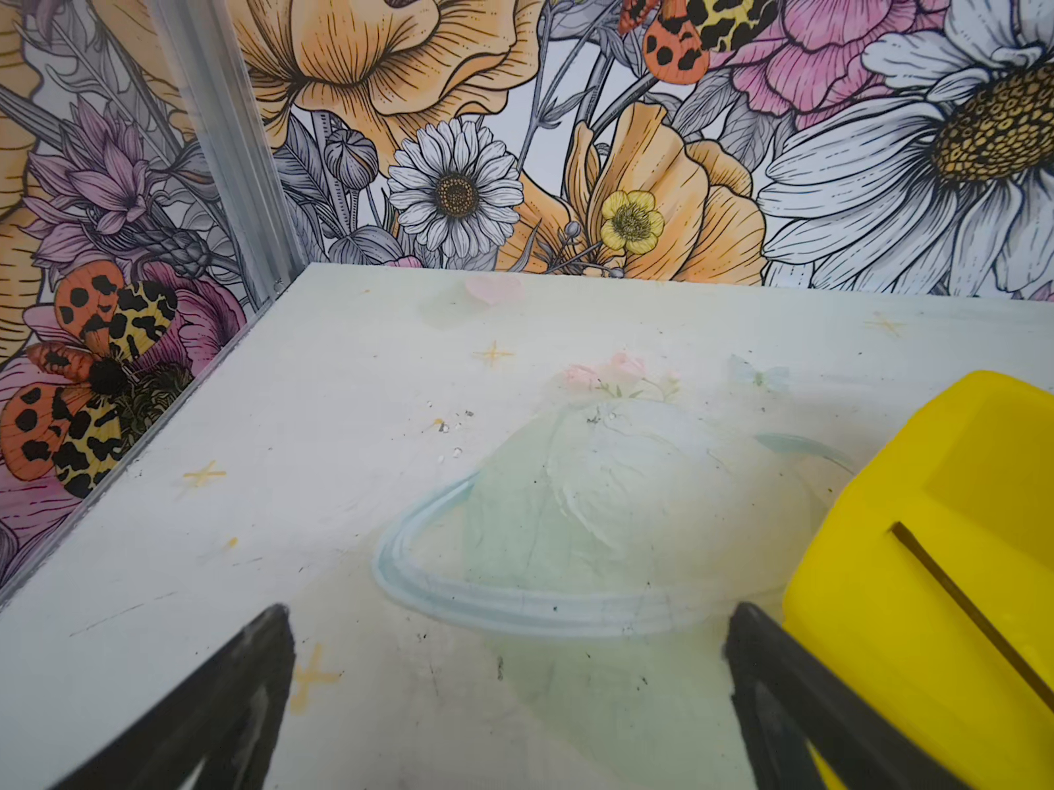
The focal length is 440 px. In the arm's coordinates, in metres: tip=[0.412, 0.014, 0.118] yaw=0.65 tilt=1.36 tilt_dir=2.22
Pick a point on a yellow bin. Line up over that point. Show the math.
Yellow bin: at (1022, 486)
Spot straight below the gripper: (511, 781)
Gap right in the picture ≈ 0.241 m
Gap up in the picture ≈ 0.088 m
Picture right, in the arm's axes = (cos(yaw), sin(yaw)) = (cos(0.65), sin(0.65)) = (0.796, 0.605)
Picture up, in the arm's axes = (-sin(yaw), cos(yaw)) = (-0.605, 0.796)
Move = gap right * picture right + gap up * picture up = 0.241 * (0.796, 0.605) + 0.088 * (-0.605, 0.796) = (0.139, 0.216) m
Target = tip + move = (0.412, 0.014) + (0.139, 0.216) = (0.551, 0.230) m
Length of the move = sqrt(0.139^2 + 0.216^2) = 0.257 m
Lined up before the move (within 0.02 m)? 0.257 >= 0.02, so no
